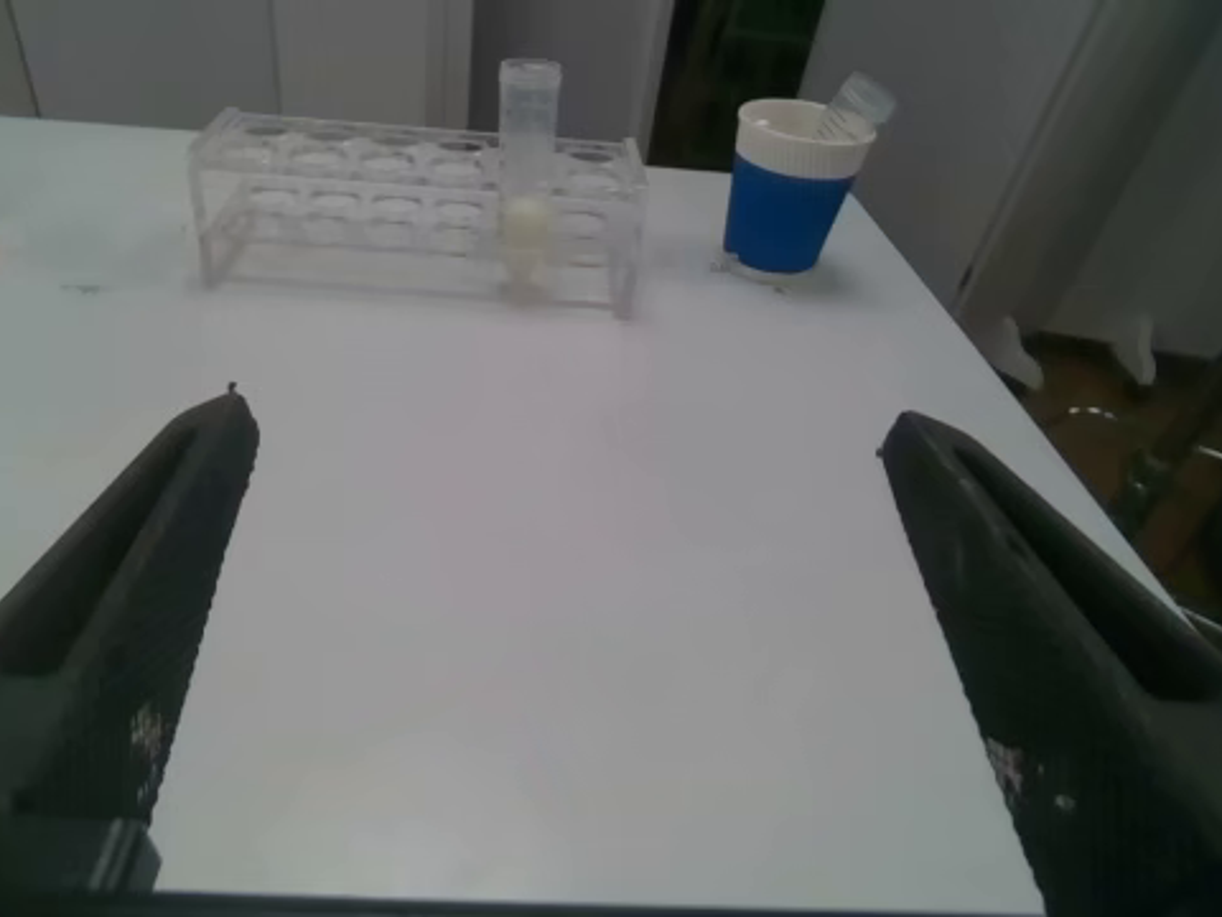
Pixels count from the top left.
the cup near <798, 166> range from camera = 45.4 centimeters.
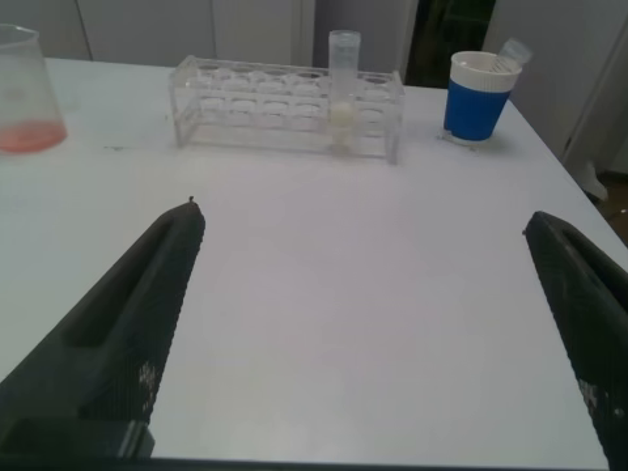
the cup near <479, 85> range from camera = 45.5 centimeters.
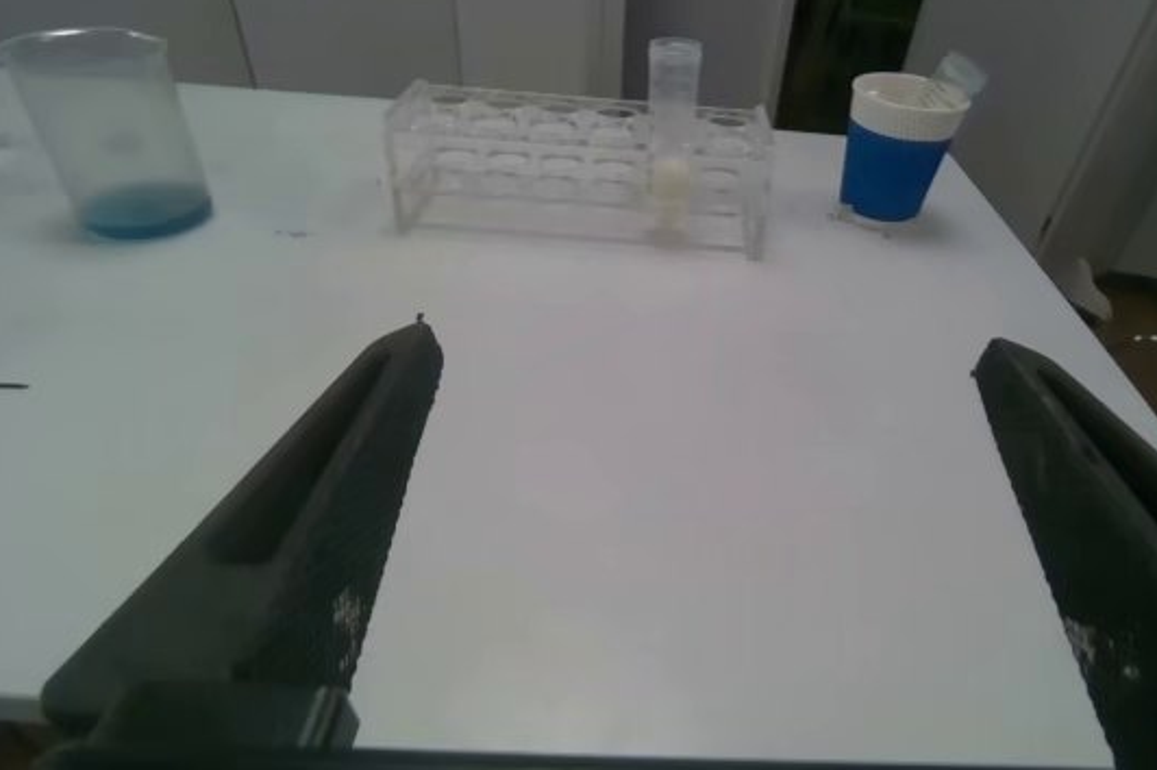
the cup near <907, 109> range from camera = 44.6 centimeters.
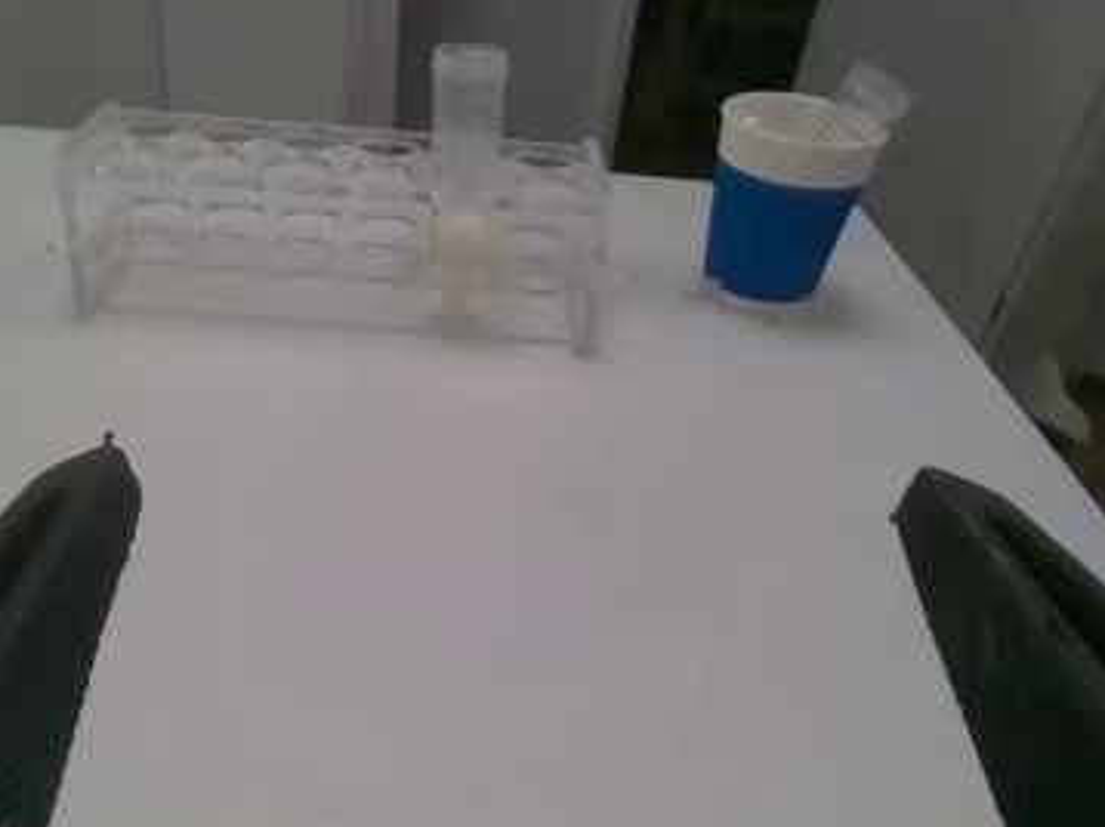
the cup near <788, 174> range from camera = 45.6 centimeters.
